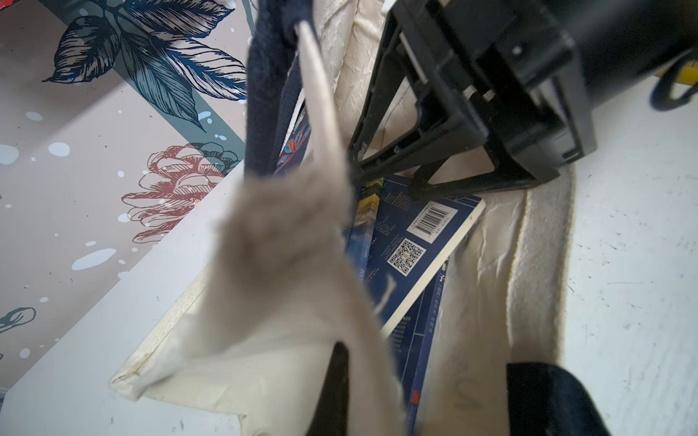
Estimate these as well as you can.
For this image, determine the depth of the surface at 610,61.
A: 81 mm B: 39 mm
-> A
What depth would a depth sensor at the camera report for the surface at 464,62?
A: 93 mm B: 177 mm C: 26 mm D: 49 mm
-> A
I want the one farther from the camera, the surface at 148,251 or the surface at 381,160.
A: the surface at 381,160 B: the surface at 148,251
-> B
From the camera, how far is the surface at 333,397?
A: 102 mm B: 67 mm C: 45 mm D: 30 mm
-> B
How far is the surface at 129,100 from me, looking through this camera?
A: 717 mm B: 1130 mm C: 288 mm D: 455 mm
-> D
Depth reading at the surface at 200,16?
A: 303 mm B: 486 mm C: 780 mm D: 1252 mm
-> B
